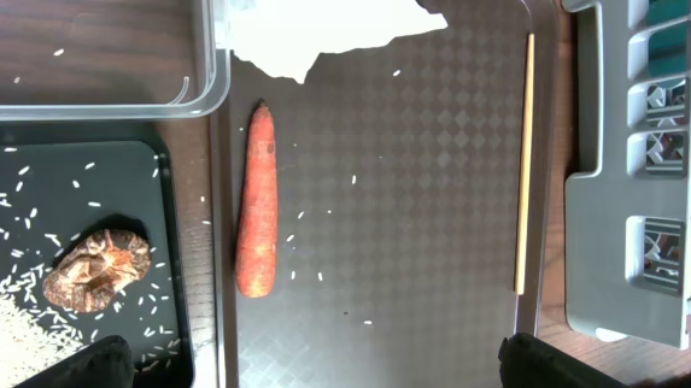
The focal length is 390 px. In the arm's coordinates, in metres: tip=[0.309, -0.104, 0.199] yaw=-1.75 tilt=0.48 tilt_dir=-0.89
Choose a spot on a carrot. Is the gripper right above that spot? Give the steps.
Carrot: at (255, 264)
Spot straight below the gripper: (229, 237)
Offset right in the image ≈ 0.015 m
Offset up in the image ≈ -0.017 m
Image right, in the arm's axes = (cos(yaw), sin(yaw)) = (cos(-1.75), sin(-1.75)) = (-0.178, -0.984)
Image up, in the arm's axes = (-sin(yaw), cos(yaw)) = (0.984, -0.178)
Move = offset right · image right + offset up · image up = 0.015 · (-0.178, -0.984) + (-0.017) · (0.984, -0.178) = (-0.019, -0.012) m
Target = tip + move = (0.309, -0.104) + (-0.019, -0.012) = (0.290, -0.116) m
Length of the move = √((-0.019)² + (-0.012)²) = 0.022 m
Lined up (within 0.02 m)? 0.022 ≥ 0.02, so no
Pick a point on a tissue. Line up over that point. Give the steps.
Tissue: at (286, 30)
Spot straight below the gripper: (229, 237)
Offset right in the image ≈ 0.036 m
Offset up in the image ≈ 0.141 m
Image right, in the arm's axes = (cos(yaw), sin(yaw)) = (cos(-1.75), sin(-1.75)) = (-0.178, -0.984)
Image up, in the arm's axes = (-sin(yaw), cos(yaw)) = (0.984, -0.178)
Move = offset right · image right + offset up · image up = 0.036 · (-0.178, -0.984) + 0.141 · (0.984, -0.178) = (0.132, -0.061) m
Target = tip + move = (0.309, -0.104) + (0.132, -0.061) = (0.441, -0.165) m
Length of the move = √(0.132² + (-0.061)²) = 0.145 m
Lined up already (within 0.02 m)? 0.145 ≥ 0.02, so no
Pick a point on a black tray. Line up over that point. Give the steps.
Black tray: at (361, 350)
Spot straight below the gripper: (229, 237)
Offset right in the image ≈ 0.109 m
Offset up in the image ≈ -0.103 m
Image right, in the arm's axes = (cos(yaw), sin(yaw)) = (cos(-1.75), sin(-1.75)) = (-0.178, -0.984)
Image up, in the arm's axes = (-sin(yaw), cos(yaw)) = (0.984, -0.178)
Move = offset right · image right + offset up · image up = 0.109 · (-0.178, -0.984) + (-0.103) · (0.984, -0.178) = (-0.121, -0.089) m
Target = tip + move = (0.309, -0.104) + (-0.121, -0.089) = (0.188, -0.193) m
Length of the move = √((-0.121)² + (-0.089)²) = 0.150 m
Lined up already (within 0.02 m)? 0.150 ≥ 0.02, so no
